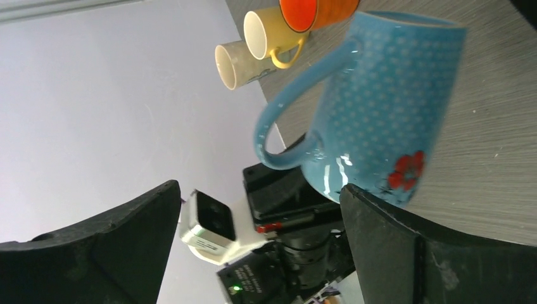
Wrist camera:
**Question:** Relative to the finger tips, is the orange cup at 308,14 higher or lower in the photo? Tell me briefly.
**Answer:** The orange cup at 308,14 is higher in the photo.

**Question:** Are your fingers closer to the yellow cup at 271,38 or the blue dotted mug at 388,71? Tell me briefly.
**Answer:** The blue dotted mug is nearest.

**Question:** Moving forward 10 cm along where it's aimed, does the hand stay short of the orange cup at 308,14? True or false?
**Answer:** true

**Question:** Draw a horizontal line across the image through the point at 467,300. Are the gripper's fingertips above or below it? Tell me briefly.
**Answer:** In the image, the gripper's fingertips are above the point at 467,300.

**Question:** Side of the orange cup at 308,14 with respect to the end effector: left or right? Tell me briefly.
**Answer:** I'd say right.

